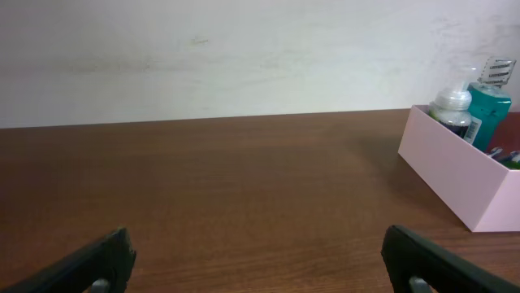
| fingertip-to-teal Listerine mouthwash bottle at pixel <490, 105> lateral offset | right by 12.4 inches |
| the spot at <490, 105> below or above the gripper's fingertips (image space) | above |
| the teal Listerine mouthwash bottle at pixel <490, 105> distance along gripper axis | 10.9 inches |
